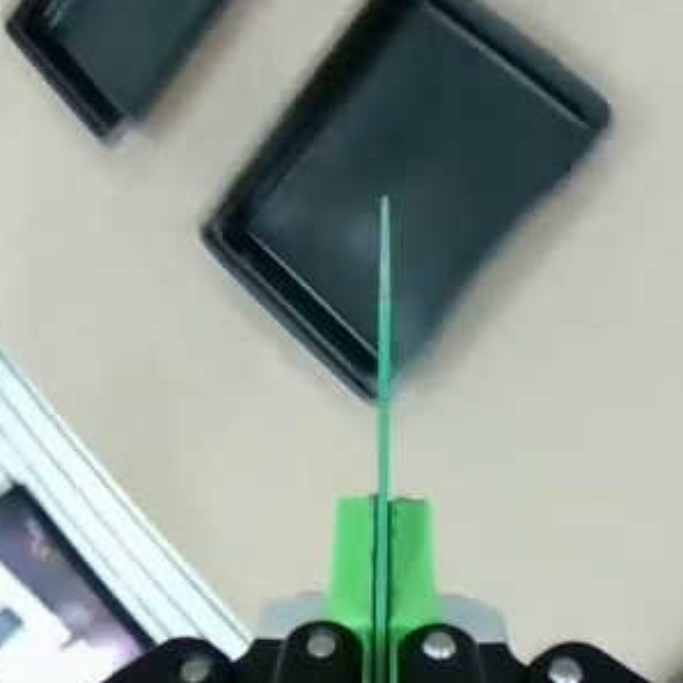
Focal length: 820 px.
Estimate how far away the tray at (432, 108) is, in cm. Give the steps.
True span: about 19.0 cm
Opposite edges: (280, 317), (514, 29)
Span in the image = sqrt((514 - 280)^2 + (317 - 29)^2) = 371 px
Distance from the camera = focal length * true span / span in the image = 820 * 19.0 / 371 = 42.0 cm
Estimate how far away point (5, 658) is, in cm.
63.1
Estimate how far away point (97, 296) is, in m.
0.513
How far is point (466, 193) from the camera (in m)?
0.417
